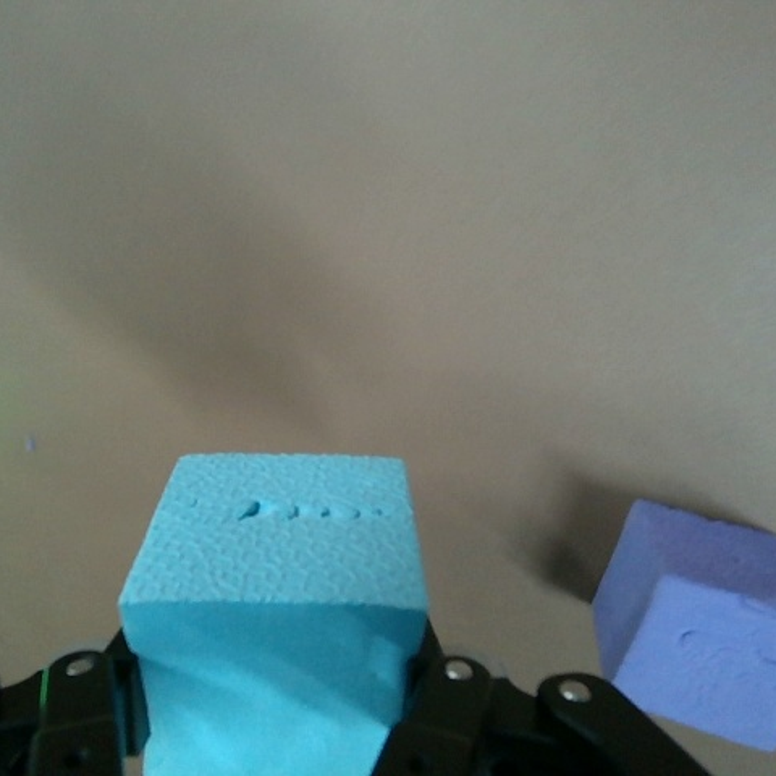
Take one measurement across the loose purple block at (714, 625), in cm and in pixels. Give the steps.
Real span: about 8.4 cm
Opposite edges: (681, 723), (748, 527)
Apparent span = sqrt((748 - 681)^2 + (723 - 527)^2) = 207 px
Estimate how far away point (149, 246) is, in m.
0.299
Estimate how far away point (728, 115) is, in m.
0.217
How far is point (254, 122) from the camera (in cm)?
26.6
